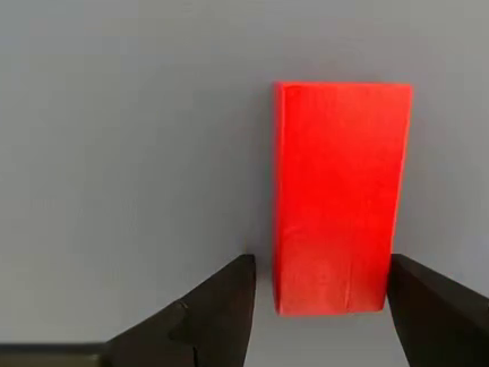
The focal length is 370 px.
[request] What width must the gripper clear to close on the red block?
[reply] My estimate is 31 mm.
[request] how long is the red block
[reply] around 60 mm
